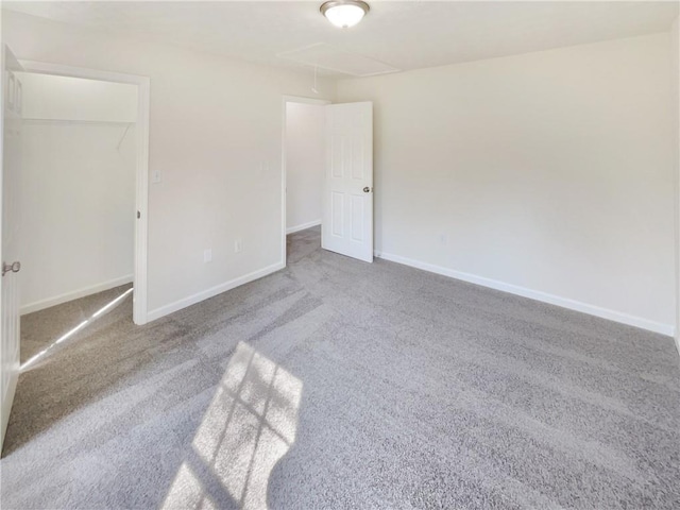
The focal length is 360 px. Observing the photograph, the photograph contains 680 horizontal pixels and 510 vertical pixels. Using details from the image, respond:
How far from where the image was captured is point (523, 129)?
3.52 metres

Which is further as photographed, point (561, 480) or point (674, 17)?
point (674, 17)

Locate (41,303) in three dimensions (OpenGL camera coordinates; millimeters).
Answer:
(-2780, -451, -3363)

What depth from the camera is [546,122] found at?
133 inches

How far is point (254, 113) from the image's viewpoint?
387cm

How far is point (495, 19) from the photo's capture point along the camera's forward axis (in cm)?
253

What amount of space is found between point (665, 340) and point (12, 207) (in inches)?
182

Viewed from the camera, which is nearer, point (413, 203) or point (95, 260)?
point (95, 260)

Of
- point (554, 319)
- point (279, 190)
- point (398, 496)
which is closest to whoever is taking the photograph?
point (398, 496)

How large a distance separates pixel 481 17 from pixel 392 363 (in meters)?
2.49

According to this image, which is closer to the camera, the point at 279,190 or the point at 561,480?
the point at 561,480

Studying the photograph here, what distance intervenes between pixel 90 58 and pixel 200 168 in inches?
43.9

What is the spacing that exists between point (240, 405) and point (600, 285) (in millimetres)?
3219

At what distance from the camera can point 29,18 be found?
91.3 inches

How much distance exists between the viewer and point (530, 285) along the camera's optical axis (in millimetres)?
3703

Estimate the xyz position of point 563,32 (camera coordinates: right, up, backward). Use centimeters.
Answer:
(172, 171, -278)

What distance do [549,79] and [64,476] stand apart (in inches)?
174

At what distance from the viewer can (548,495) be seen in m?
1.56

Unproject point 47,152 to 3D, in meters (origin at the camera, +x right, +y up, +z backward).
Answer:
(-2.63, 0.92, -3.24)

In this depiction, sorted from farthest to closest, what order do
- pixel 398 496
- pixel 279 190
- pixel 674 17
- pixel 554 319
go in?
pixel 279 190 → pixel 554 319 → pixel 674 17 → pixel 398 496

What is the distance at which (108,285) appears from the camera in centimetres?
386

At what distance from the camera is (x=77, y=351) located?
267 cm

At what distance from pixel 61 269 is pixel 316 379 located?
285 centimetres
